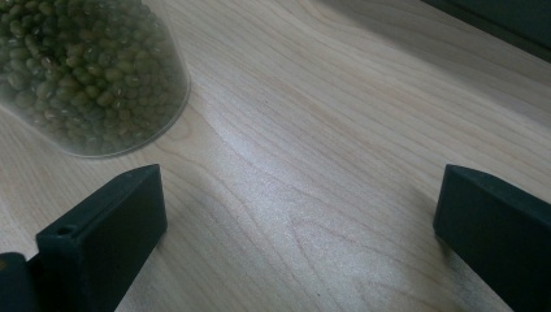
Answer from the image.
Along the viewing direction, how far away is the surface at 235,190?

87 mm

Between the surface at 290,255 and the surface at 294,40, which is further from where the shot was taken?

the surface at 294,40

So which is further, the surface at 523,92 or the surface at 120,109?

the surface at 523,92

